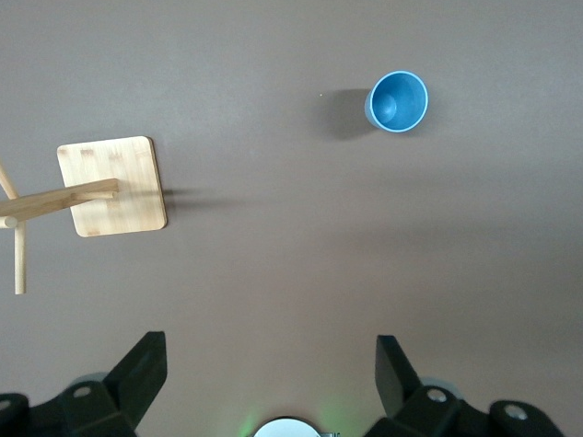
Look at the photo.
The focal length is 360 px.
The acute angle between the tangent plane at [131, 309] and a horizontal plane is 0 degrees.
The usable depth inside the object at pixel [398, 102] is 4.0 inches.
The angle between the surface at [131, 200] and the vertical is 90 degrees.
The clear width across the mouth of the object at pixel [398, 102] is 2.8 inches.
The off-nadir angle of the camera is 12 degrees.
